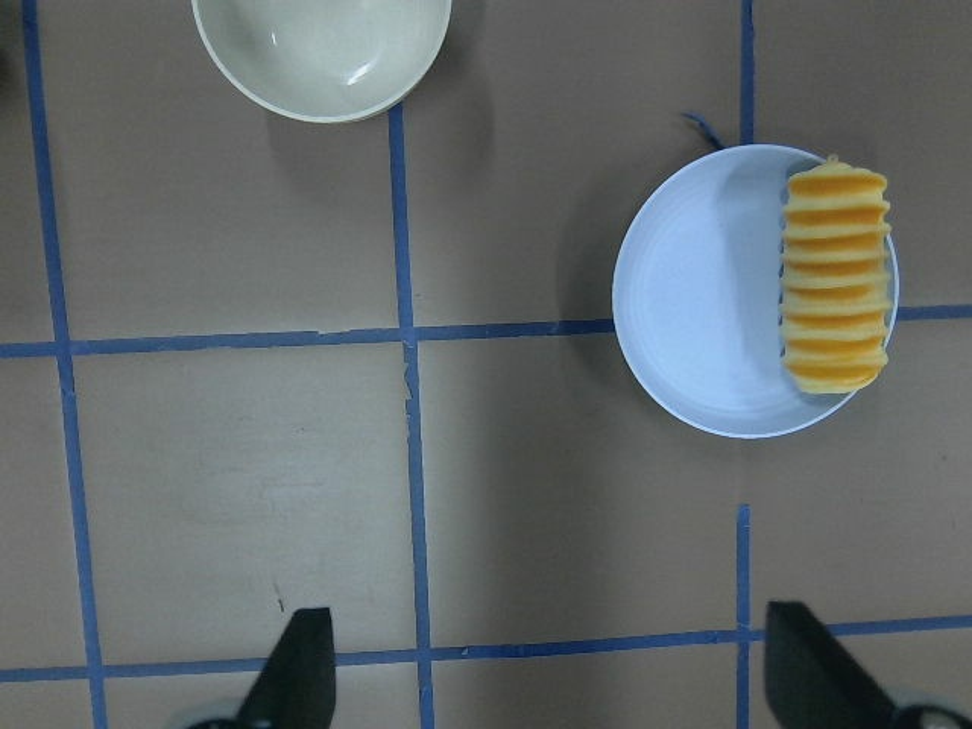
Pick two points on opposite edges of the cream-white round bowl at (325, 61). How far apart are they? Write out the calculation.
Actual size ~ 12.7 cm
Edges: (214, 61), (432, 61)
Size in the image = 432 - 214 = 218 px
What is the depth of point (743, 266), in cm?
50.6
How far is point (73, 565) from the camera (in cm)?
50.9
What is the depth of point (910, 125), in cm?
50.2
